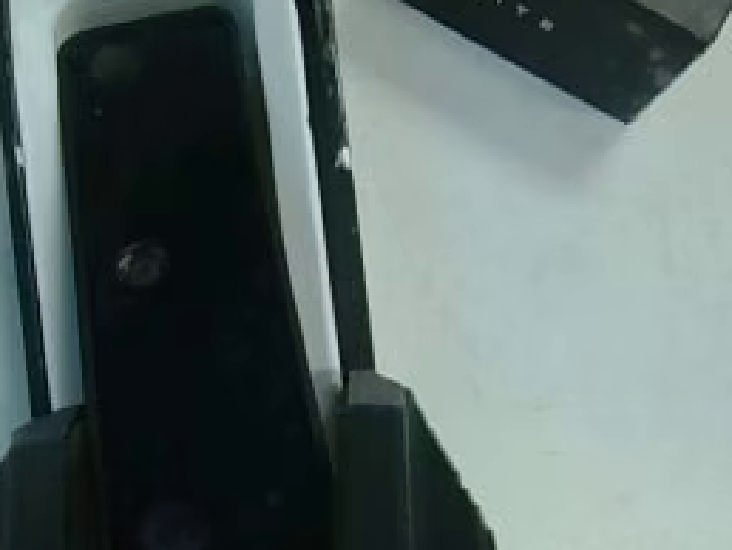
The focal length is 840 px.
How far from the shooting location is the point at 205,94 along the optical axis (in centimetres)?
12.5

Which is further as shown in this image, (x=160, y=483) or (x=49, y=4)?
(x=49, y=4)

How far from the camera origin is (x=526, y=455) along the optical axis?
0.481 ft

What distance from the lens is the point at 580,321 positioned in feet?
0.50

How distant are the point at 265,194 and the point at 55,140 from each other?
0.105 feet

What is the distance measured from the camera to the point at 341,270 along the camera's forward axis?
0.12 meters

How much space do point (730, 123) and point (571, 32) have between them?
36 mm

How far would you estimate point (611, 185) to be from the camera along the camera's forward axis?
0.525 feet

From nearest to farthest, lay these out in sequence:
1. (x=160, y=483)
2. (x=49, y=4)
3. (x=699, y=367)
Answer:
(x=160, y=483) < (x=49, y=4) < (x=699, y=367)

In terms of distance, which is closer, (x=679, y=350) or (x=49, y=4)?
(x=49, y=4)

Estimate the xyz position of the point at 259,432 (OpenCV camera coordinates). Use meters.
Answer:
(-0.014, 0.021, 0.111)

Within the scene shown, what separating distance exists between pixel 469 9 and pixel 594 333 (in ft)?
0.19

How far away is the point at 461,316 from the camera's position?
151 millimetres

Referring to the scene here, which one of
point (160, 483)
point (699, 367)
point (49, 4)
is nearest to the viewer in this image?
point (160, 483)

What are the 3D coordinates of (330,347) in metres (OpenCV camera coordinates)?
(-0.005, 0.010, 0.118)

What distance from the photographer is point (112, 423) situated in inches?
4.31

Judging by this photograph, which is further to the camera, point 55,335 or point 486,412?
point 486,412

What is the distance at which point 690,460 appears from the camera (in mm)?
151

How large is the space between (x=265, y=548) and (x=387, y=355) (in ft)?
0.16

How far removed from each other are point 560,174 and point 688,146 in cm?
2.3

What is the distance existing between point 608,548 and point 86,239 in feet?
0.33

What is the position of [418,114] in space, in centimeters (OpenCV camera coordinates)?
(0.8, -2.7, 15.8)

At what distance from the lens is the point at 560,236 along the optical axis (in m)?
0.16
